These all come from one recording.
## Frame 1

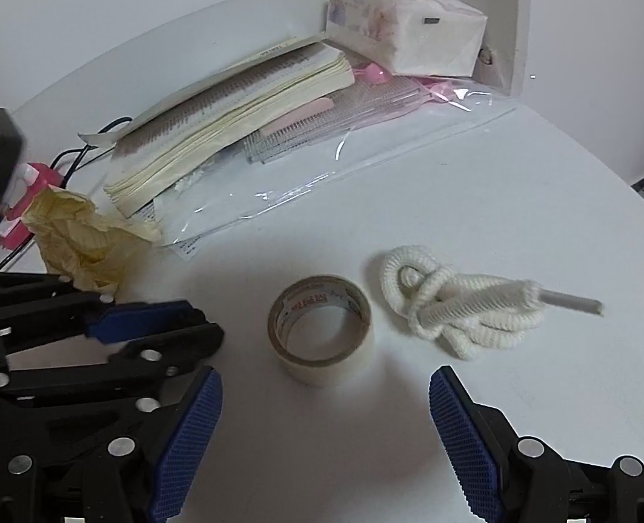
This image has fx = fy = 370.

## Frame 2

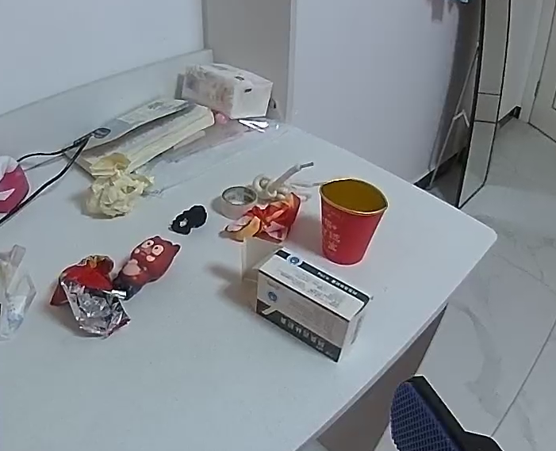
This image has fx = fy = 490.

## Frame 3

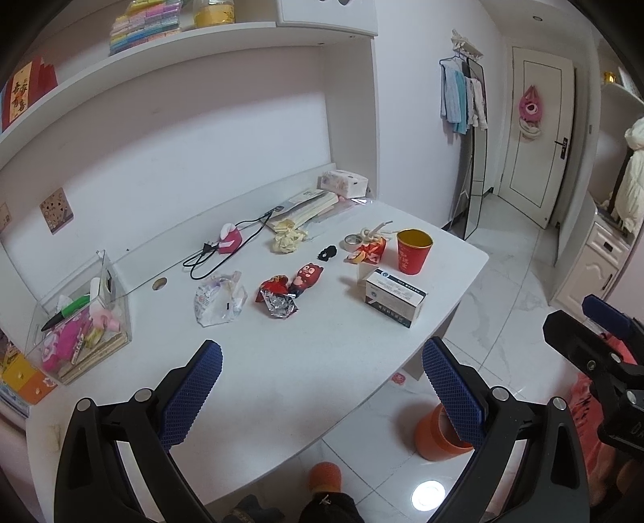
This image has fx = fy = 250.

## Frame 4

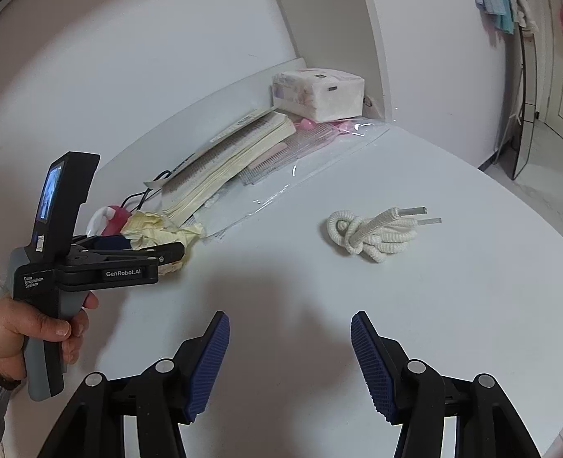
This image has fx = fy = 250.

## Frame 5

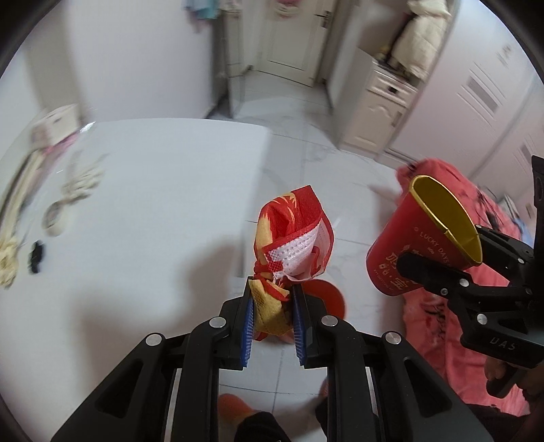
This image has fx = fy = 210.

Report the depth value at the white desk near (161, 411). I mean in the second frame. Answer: Around 38.0 centimetres
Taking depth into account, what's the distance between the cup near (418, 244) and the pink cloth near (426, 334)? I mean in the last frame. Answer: Around 89.9 centimetres
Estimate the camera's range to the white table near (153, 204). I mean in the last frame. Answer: Around 20.3 centimetres
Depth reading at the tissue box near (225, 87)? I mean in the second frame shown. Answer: Around 74.3 centimetres
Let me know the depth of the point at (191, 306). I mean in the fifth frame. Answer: Around 16.2 centimetres
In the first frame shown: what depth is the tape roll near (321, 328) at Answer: Around 17.5 centimetres
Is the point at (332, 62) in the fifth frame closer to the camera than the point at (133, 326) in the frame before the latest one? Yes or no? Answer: No
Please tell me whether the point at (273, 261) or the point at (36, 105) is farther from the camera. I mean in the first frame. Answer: The point at (36, 105)
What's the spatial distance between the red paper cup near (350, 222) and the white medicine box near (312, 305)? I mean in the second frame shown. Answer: Around 12.2 centimetres
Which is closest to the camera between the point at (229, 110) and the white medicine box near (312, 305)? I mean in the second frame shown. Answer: The white medicine box near (312, 305)
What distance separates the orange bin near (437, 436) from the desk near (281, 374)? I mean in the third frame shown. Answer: Around 65.0 centimetres
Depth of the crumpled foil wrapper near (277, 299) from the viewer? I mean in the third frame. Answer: Around 42.6 centimetres
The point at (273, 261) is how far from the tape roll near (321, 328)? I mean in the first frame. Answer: Around 5.2 centimetres
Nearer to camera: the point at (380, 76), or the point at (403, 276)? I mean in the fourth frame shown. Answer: The point at (403, 276)
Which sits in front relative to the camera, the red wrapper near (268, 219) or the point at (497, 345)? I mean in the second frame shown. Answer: The red wrapper near (268, 219)
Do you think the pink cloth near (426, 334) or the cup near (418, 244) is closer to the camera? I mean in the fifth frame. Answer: The cup
